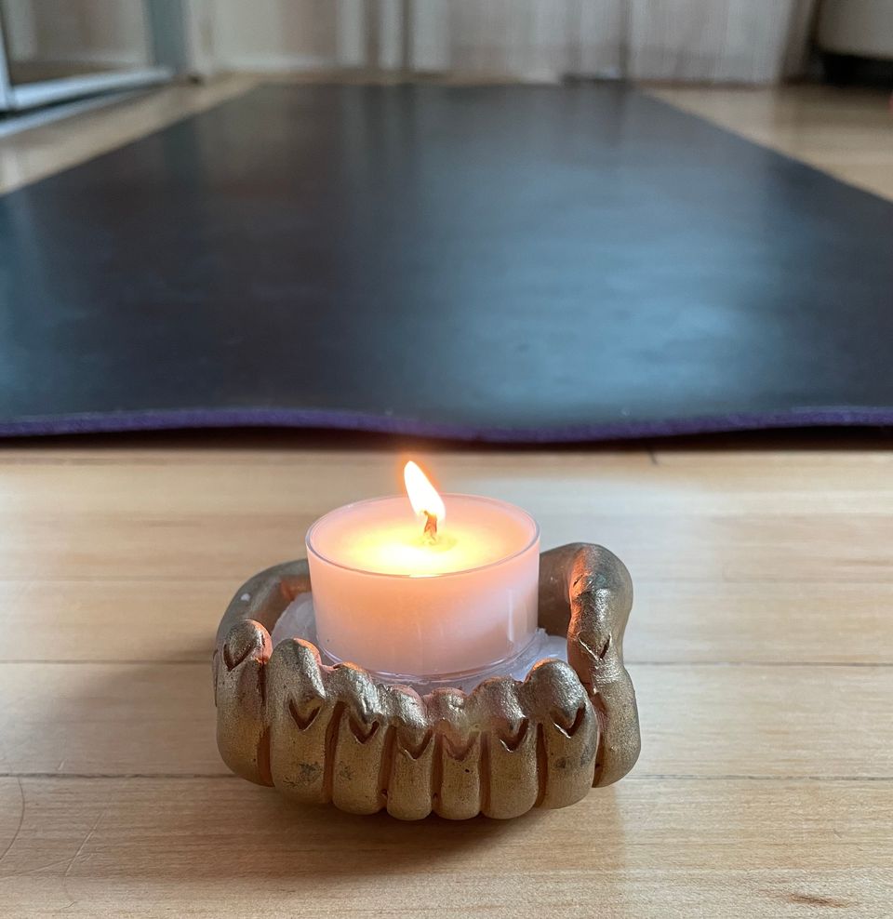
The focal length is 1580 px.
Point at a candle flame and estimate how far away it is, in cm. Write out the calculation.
Position in the image: (423, 496)
Endpoints: (406, 463), (436, 531)
Span in the image = sqrt((436 - 406)**2 + (531 - 463)**2) = 74 px
Real span ~ 1.3 cm
Distance from the camera = focal length * real span / span in the image = 1580 * 1.3 / 74 = 27.8 cm
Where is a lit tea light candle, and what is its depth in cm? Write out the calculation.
Position in the image: (424, 580)
Endpoints: (311, 582), (538, 579)
Span in the image = sqrt((538 - 311)**2 + (582 - 579)**2) = 227 px
Real span ~ 3.8 cm
Distance from the camera = focal length * real span / span in the image = 1580 * 3.8 / 227 = 26.4 cm
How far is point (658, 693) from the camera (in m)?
0.300
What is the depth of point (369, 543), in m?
0.272
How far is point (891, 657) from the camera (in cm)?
31.4
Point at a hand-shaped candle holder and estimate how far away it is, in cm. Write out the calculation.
Position in the image: (440, 725)
Endpoints: (217, 718), (633, 699)
Span in the image = sqrt((633 - 217)**2 + (718 - 699)**2) = 416 px
Real span ~ 6.5 cm
Distance from the camera = focal length * real span / span in the image = 1580 * 6.5 / 416 = 24.7 cm
